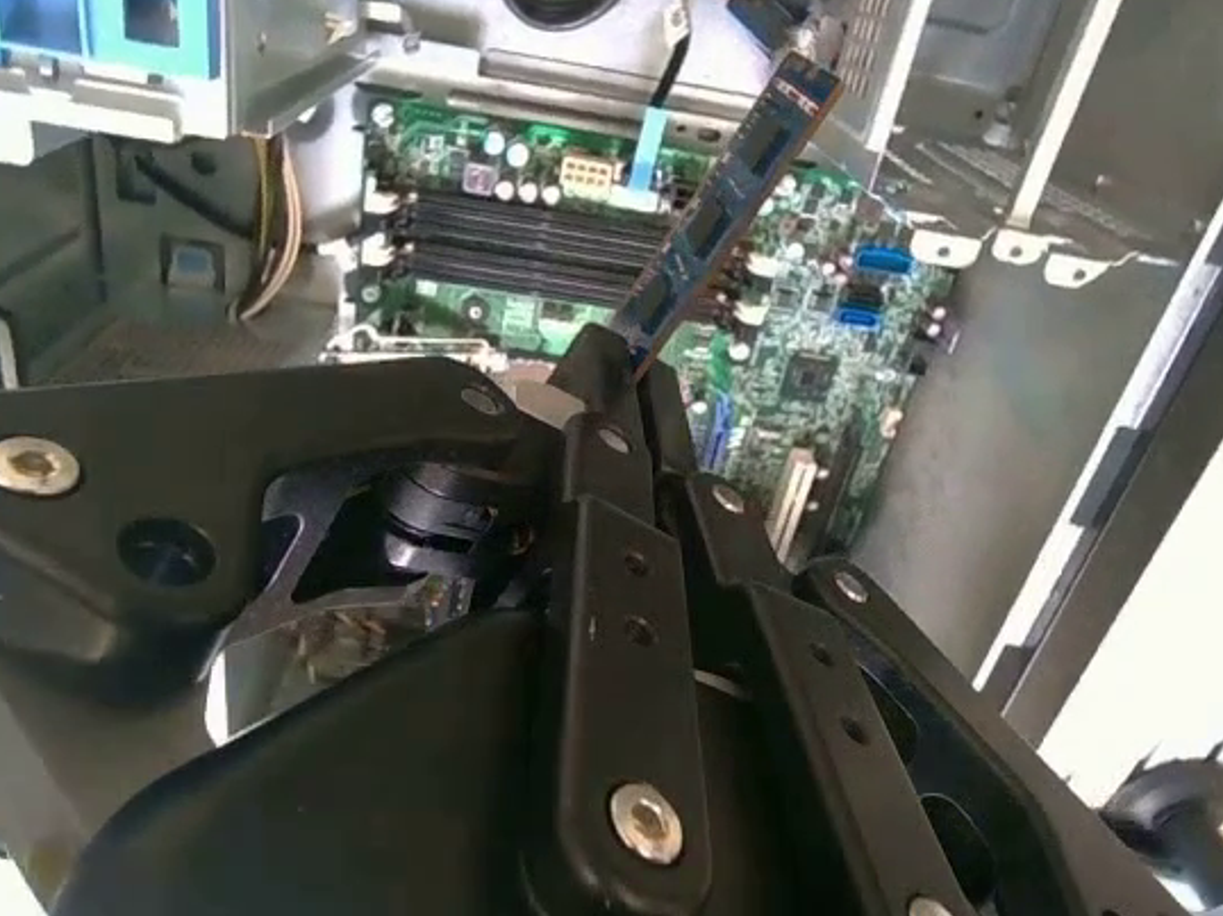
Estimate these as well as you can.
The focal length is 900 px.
Operator: What's your best estimate of how long the ram at (735, 185) is (metres)?
Robot: 0.051 meters.
